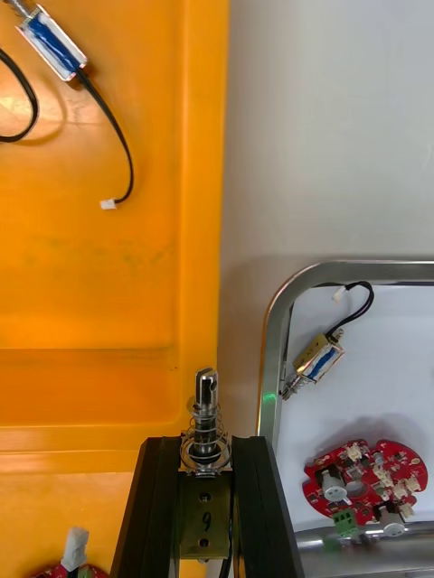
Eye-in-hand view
**At what distance from the camera does the surface at [399, 293] appear? (in mm) Leave out the unit.**
229

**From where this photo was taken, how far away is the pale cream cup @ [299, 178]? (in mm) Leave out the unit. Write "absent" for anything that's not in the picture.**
absent

**Locate any tray and estimate the distance from the camera (mm). Write "absent" for anything that's not in the picture.**
[273, 362], 206 mm

